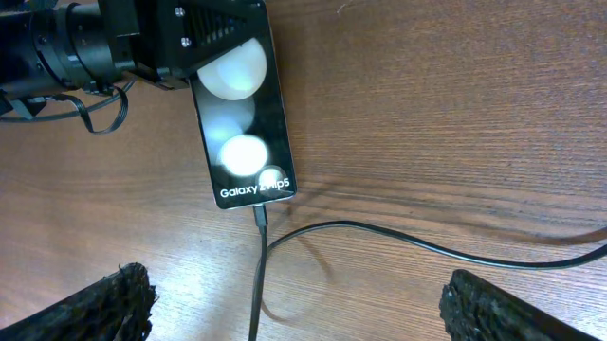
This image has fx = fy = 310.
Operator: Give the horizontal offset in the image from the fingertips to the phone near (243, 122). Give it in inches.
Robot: left 1.9 inches
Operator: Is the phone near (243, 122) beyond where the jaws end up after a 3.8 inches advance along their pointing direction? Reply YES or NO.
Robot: YES
